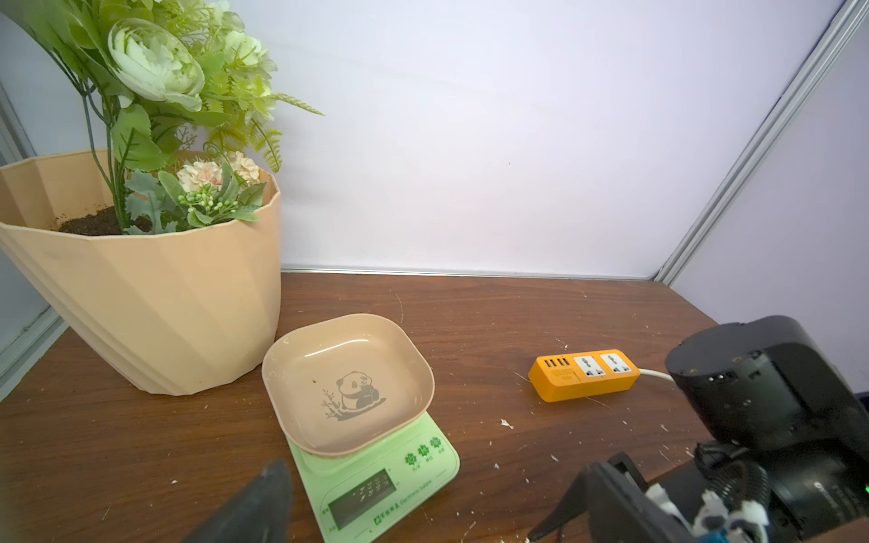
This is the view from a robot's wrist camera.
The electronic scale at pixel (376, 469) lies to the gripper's left.
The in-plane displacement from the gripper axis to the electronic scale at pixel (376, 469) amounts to 52 mm to the left and 165 mm down.
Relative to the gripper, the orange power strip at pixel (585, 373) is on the right.
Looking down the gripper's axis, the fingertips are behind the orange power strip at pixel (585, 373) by 261 mm.
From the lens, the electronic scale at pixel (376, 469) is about 272 mm away.
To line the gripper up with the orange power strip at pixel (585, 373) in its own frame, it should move 204 mm to the right and 187 mm down.
